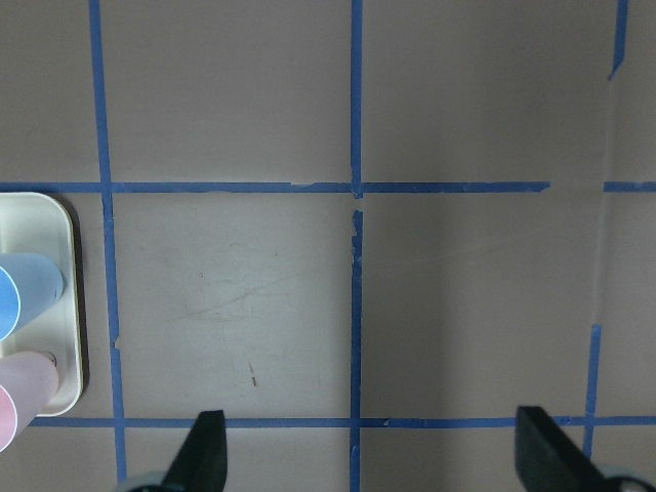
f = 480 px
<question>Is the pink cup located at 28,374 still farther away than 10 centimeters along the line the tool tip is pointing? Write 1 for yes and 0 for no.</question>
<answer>1</answer>
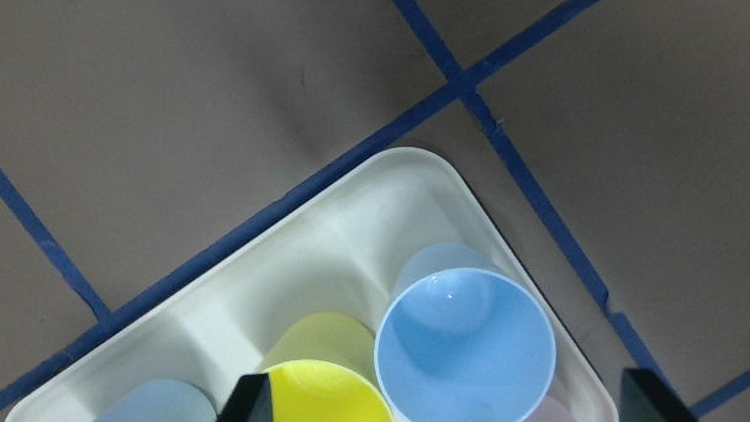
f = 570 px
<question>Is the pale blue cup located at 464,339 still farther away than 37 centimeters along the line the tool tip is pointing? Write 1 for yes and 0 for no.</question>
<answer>0</answer>
